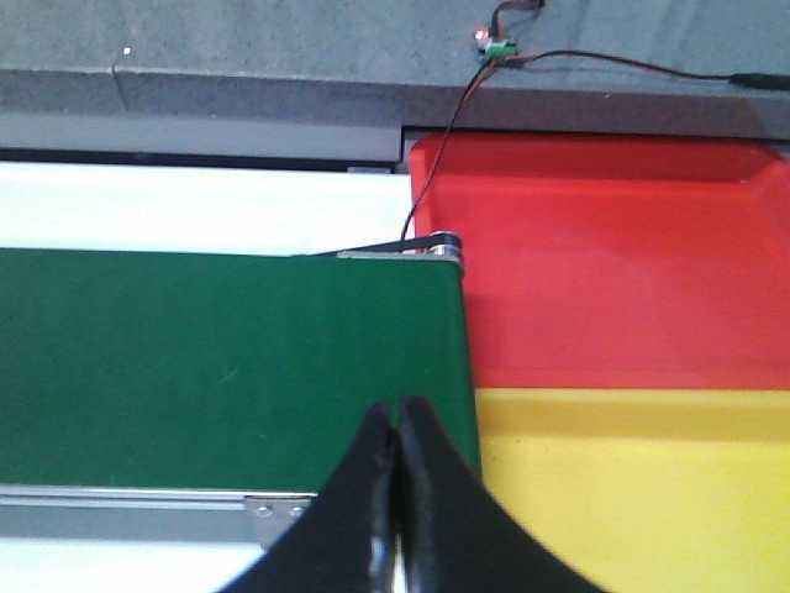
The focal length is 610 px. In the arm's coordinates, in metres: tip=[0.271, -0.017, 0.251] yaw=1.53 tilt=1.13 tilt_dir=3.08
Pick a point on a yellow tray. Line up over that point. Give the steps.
Yellow tray: pixel (657, 488)
Going straight down, the gripper lands: below the image
Gap right in the image ≈ 0.156 m
Gap up in the image ≈ 0.103 m
Image right, in the arm's axes = (cos(yaw), sin(yaw)) = (cos(1.53), sin(1.53)) = (0.041, 0.999)
Image up, in the arm's axes = (-sin(yaw), cos(yaw)) = (-0.999, 0.041)
Move = gap right × image right + gap up × image up = 0.156 × (0.041, 0.999) + 0.103 × (-0.999, 0.041) = (-0.097, 0.160) m
Target = tip + move = (0.271, -0.017) + (-0.097, 0.160) = (0.174, 0.143) m
Length of the move = √((-0.097)² + 0.160²) = 0.187 m
Already lined up (within 0.02 m)? 0.187 ≥ 0.02, so no
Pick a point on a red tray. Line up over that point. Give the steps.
Red tray: pixel (626, 258)
Going straight down, the gripper lands: below the image
Gap right in the image ≈ 0.188 m
Gap up in the image ≈ 0.290 m
Image right, in the arm's axes = (cos(yaw), sin(yaw)) = (cos(1.53), sin(1.53)) = (0.041, 0.999)
Image up, in the arm's axes = (-sin(yaw), cos(yaw)) = (-0.999, 0.041)
Move = gap right × image right + gap up × image up = 0.188 × (0.041, 0.999) + 0.290 × (-0.999, 0.041) = (-0.282, 0.200) m
Target = tip + move = (0.271, -0.017) + (-0.282, 0.200) = (-0.011, 0.183) m
Length of the move = √((-0.282)² + 0.200²) = 0.346 m
Already lined up (within 0.02 m)? 0.346 ≥ 0.02, so no
